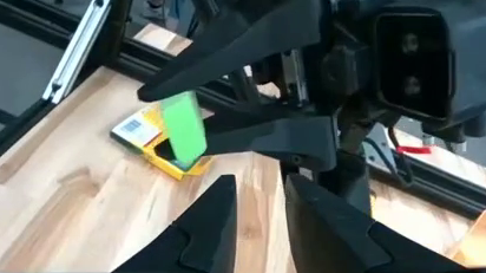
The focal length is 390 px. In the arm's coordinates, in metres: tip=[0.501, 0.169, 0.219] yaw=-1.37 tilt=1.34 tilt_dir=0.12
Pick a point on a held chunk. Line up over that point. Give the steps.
Held chunk: pixel (184, 131)
Going straight down, the gripper lands: below the picture
Gap right in the picture ≈ -0.025 m
Gap up in the picture ≈ 0.032 m
Picture right, in the arm's axes = (cos(yaw), sin(yaw)) = (cos(-1.37), sin(-1.37)) = (0.199, -0.980)
Picture up, in the arm's axes = (-sin(yaw), cos(yaw)) = (0.980, 0.199)
Move = gap right × picture right + gap up × picture up = -0.025 × (0.199, -0.980) + 0.032 × (0.980, 0.199) = (0.026, 0.031) m
New position = tip + move = (0.501, 0.169) + (0.026, 0.031) = (0.527, 0.200) m
Length of the move = √(0.026² + 0.031²) = 0.040 m
Lined up already (within 0.02 m)? 0.040 ≥ 0.02, so no
